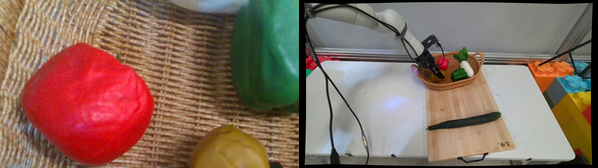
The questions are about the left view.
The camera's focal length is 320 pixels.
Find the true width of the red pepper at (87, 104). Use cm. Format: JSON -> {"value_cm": 7.2}
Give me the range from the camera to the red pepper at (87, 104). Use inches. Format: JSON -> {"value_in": 7.1}
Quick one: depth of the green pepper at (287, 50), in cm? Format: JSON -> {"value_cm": 19.7}
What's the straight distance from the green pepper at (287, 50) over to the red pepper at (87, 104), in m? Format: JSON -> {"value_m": 0.123}
